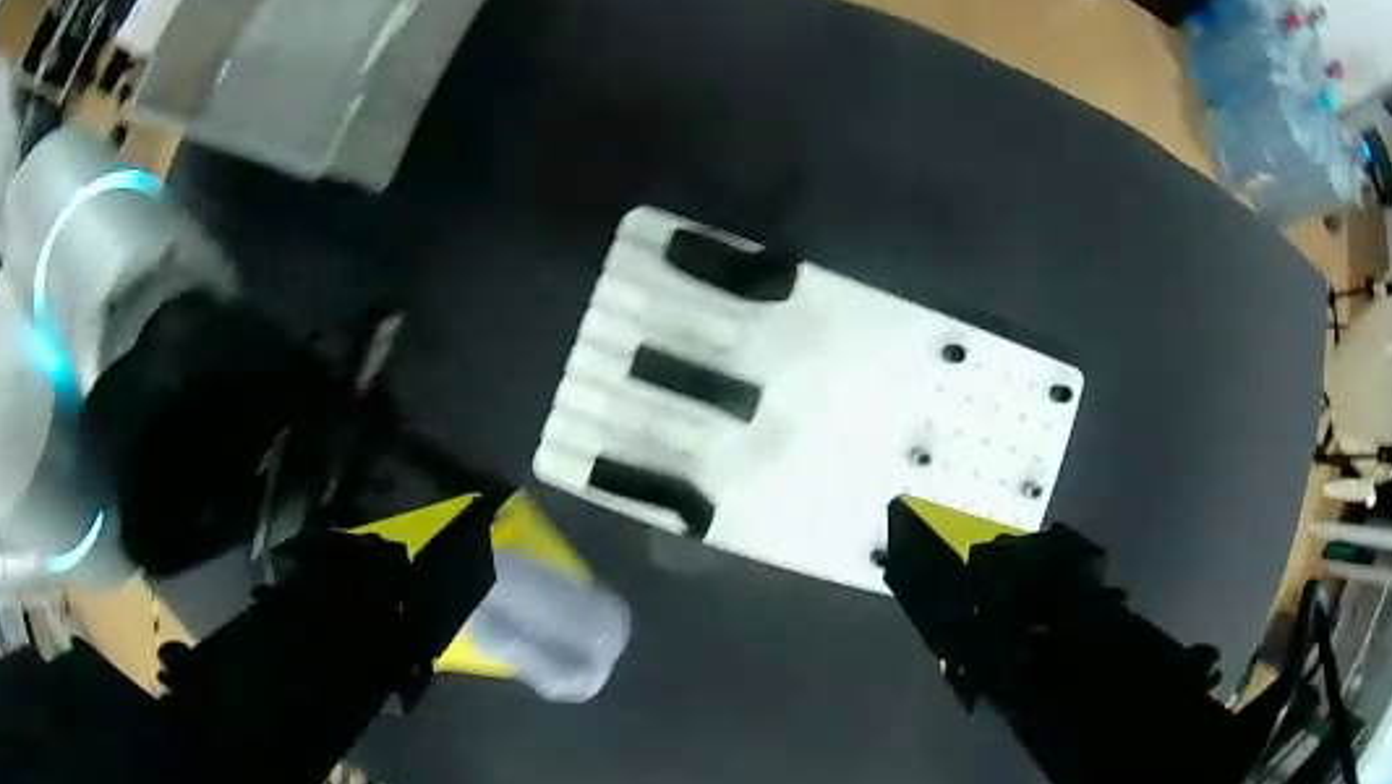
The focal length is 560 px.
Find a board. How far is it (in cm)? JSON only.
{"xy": [810, 422], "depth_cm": 28.7}
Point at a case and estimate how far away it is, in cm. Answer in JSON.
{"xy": [552, 633], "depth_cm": 13.1}
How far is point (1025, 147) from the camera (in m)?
0.312
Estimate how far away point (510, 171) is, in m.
0.316
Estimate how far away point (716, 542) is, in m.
0.281
